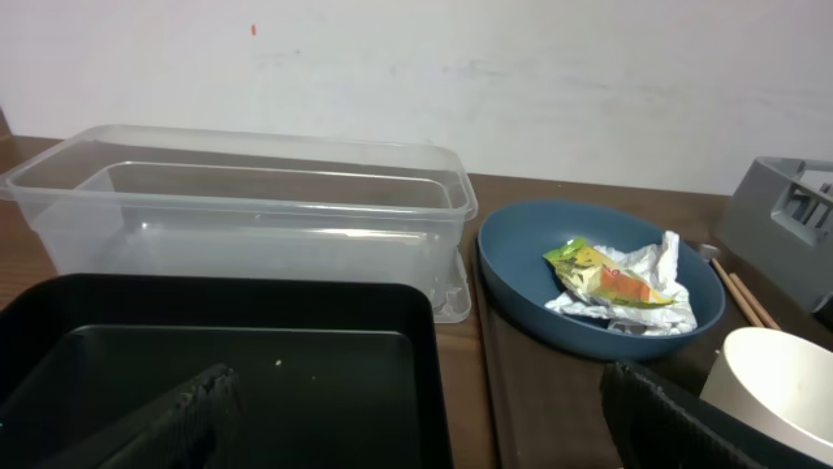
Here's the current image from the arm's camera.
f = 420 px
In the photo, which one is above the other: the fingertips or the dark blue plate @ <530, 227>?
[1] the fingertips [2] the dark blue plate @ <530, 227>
[2]
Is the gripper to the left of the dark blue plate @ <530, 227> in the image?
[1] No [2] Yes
[2]
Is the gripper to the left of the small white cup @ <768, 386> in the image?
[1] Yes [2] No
[1]
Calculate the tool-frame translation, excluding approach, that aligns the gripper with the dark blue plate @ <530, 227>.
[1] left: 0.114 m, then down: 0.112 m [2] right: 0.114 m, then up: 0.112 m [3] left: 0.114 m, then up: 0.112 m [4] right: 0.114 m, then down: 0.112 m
[4]
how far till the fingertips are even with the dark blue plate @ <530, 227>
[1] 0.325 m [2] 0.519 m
[1]
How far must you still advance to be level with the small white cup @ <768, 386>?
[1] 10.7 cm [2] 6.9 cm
[1]
